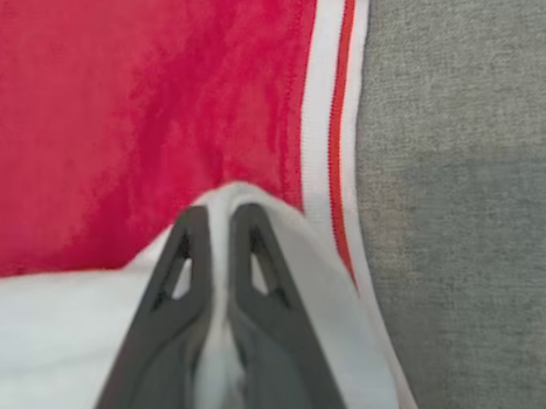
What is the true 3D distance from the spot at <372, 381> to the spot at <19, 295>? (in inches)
3.4 in
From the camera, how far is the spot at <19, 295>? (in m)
0.133 m
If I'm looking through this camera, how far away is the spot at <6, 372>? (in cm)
12.5 cm
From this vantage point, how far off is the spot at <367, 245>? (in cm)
16.5 cm
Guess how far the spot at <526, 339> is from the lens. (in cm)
15.4 cm
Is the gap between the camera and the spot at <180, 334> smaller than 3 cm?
no
